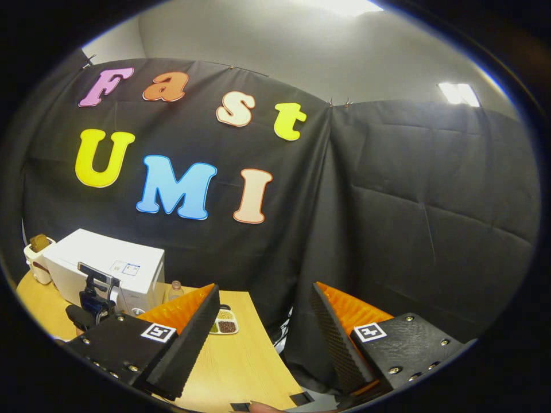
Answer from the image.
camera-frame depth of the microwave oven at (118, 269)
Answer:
34.7 centimetres
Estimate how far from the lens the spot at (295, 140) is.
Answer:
94.0 centimetres
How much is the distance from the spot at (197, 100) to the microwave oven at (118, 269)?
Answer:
86.8 centimetres
